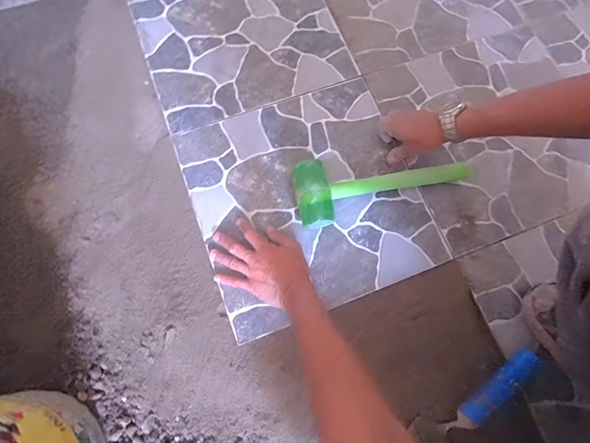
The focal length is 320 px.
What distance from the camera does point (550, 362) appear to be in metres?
0.522

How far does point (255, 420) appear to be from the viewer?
50.6 cm

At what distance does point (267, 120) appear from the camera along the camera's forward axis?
615 millimetres

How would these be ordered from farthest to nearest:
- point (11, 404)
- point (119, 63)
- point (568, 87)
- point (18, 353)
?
1. point (119, 63)
2. point (18, 353)
3. point (11, 404)
4. point (568, 87)

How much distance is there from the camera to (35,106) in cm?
62.0

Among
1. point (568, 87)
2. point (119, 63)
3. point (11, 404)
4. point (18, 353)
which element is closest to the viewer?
point (568, 87)

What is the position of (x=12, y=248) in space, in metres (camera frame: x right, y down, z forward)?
(-0.491, 0.047, 0.551)

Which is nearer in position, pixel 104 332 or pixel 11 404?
pixel 11 404

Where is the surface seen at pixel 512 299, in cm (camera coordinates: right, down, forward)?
(37.9, 13.6, 55.2)

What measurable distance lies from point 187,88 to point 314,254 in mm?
409

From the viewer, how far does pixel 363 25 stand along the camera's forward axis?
67.6 centimetres

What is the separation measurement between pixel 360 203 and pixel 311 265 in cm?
14.5

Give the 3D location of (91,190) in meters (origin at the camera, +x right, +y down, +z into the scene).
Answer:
(-0.370, -0.056, 0.578)

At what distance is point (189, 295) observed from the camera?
0.532 meters

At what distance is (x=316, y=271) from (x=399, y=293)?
0.530 feet

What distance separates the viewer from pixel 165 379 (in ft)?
1.676

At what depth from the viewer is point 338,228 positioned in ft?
1.865

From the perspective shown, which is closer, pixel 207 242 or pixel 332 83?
pixel 207 242

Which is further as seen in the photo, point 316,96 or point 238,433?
point 316,96

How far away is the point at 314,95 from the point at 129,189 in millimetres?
394

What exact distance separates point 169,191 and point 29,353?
33.9cm

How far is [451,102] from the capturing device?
63.8 cm

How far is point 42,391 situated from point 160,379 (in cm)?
17.3
